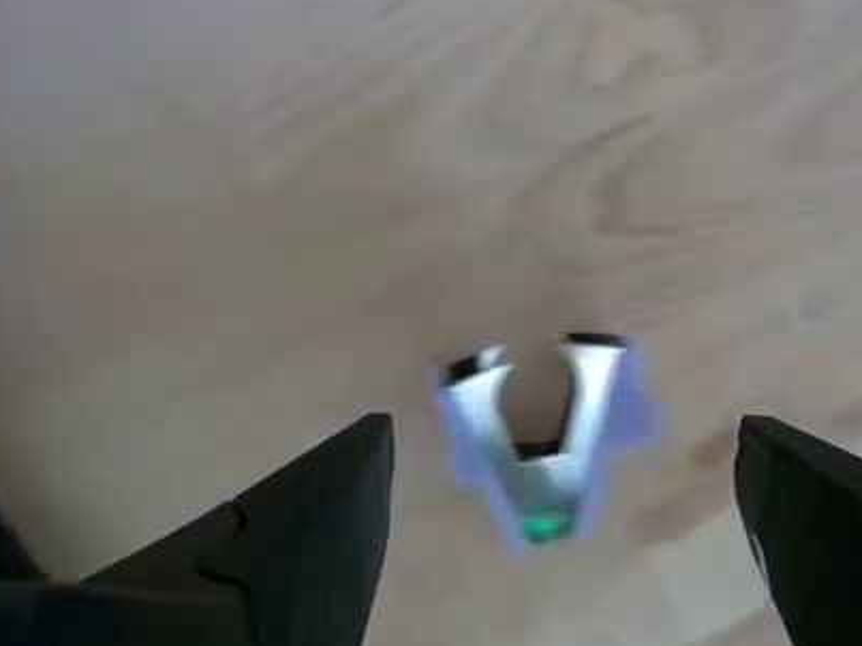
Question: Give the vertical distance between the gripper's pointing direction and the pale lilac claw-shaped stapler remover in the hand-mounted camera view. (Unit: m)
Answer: Just 0.038 metres down.

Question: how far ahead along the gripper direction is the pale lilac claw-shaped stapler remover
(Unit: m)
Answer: Estimated 0.040 metres.

